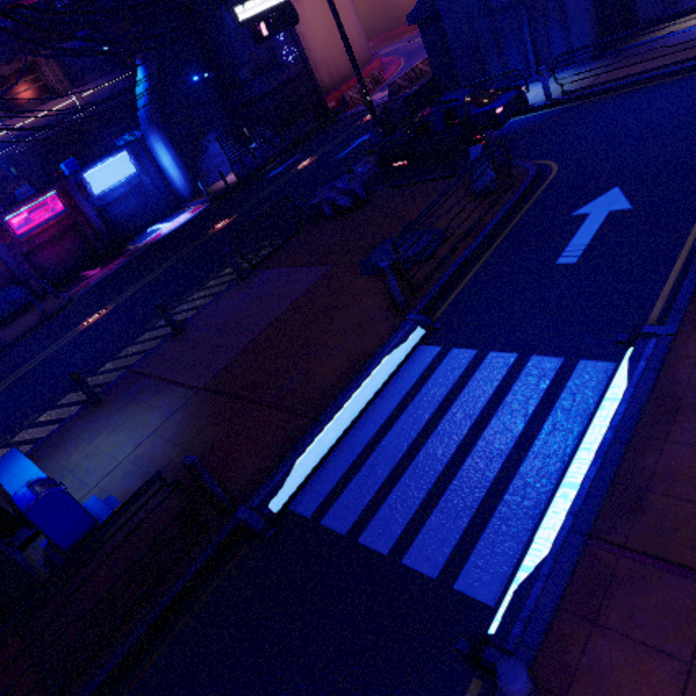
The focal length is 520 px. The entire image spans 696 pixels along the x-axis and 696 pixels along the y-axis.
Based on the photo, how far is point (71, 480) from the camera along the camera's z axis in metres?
10.5

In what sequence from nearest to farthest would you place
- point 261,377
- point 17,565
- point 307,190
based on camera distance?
point 17,565
point 261,377
point 307,190

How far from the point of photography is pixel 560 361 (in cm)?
780

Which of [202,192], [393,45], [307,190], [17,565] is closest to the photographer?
[17,565]

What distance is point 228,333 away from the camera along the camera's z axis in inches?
520

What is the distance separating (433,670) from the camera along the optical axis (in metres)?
5.10

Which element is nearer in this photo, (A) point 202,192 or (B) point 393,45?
(A) point 202,192

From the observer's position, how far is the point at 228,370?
1150 cm

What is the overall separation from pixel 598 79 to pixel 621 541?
1691cm

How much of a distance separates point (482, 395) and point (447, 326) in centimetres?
213

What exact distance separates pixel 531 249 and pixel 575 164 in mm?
3996

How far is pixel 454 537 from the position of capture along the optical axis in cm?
616

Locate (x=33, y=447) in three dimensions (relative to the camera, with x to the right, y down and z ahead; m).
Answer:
(-7.78, 2.45, 12.53)

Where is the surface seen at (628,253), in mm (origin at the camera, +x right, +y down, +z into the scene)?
(4771, -1642, 9270)

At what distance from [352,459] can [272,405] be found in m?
2.35

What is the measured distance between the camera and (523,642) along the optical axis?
15.8 feet

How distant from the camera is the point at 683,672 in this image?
422 cm

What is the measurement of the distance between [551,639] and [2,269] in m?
32.0

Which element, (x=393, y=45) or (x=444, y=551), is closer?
(x=444, y=551)

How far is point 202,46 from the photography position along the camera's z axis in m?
33.3

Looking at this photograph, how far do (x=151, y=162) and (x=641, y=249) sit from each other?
104 feet

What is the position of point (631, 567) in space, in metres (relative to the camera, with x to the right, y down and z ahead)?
(2.56, 1.99, 4.97)

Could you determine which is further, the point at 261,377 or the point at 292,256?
the point at 292,256
